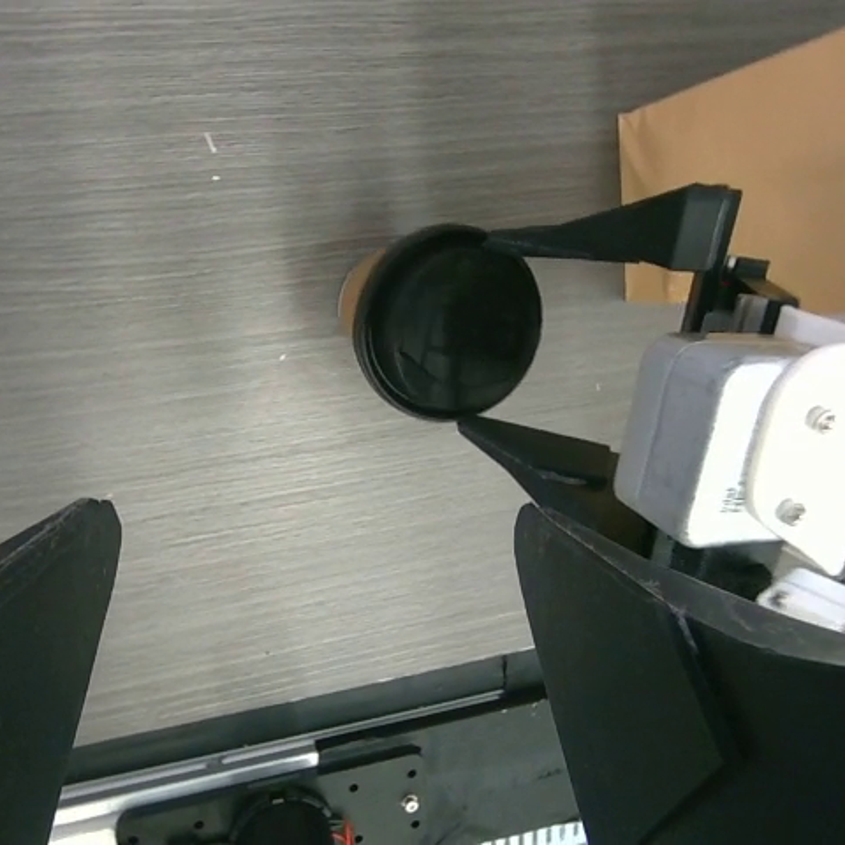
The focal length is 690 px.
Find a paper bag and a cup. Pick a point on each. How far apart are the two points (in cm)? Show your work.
Paper bag: pixel (793, 131), depth ≈ 29.4 cm
Cup: pixel (440, 308), depth ≈ 30.0 cm
Difference in the image plane ≈ 16.9 cm
Depth difference = 30.0 - 29.4 = 0.6 cm
Total distance = √(difference in the image plane² + depth difference²) = √(16.9² + 0.6²) = 16.9 cm
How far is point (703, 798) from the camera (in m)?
0.077
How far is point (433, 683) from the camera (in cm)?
46.4
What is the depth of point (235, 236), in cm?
37.3
